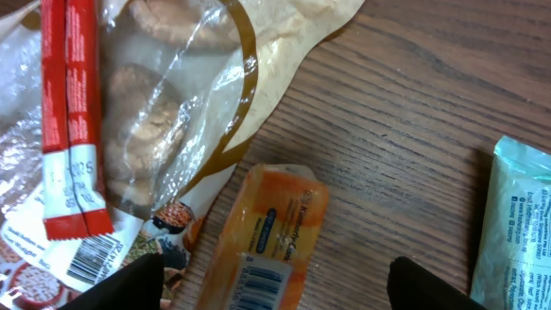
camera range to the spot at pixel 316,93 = 14.5 cm
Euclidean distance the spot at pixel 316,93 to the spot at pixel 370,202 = 5.6 cm
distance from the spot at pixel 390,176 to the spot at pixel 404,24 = 7.2 cm
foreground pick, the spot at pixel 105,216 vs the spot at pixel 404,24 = the spot at pixel 105,216
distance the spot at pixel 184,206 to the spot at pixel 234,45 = 7.0 cm
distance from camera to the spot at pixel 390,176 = 13.8 cm
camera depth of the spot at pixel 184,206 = 12.8 cm
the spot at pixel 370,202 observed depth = 13.8 cm
